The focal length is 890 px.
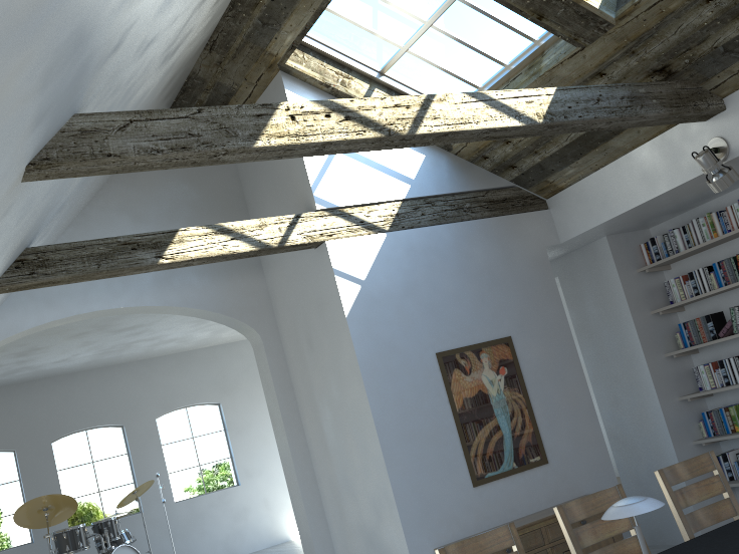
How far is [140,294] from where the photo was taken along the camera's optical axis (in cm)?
724

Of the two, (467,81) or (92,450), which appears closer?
(467,81)

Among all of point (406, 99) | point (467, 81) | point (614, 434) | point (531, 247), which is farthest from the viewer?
point (614, 434)

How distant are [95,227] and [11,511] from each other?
5.63 metres

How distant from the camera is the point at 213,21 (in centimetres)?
625

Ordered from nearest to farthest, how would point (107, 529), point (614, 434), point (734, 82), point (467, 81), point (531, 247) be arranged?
point (734, 82) → point (467, 81) → point (531, 247) → point (614, 434) → point (107, 529)

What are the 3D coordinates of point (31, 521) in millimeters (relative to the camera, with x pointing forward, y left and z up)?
(8993, 3426, -2480)

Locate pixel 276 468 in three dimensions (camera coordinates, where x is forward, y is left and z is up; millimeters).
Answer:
(12726, 1331, -2744)

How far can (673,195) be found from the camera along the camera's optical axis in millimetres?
6863

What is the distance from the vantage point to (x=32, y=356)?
998cm

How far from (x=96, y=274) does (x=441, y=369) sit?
2628 millimetres

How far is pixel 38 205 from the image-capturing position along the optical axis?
16.2 ft

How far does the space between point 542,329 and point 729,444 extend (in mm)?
2061

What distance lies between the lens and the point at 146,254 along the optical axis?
6.05 meters

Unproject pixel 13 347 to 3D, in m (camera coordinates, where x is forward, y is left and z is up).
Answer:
(9.22, 3.69, -0.73)

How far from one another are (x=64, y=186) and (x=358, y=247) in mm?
2295

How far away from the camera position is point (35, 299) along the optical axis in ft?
22.5

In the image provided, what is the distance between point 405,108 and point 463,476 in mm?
3041

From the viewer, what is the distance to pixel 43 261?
5737 millimetres

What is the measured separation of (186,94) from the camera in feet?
24.7

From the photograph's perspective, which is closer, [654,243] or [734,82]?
[734,82]

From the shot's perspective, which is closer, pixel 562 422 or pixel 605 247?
pixel 562 422

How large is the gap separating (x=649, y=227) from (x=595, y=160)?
1396 mm
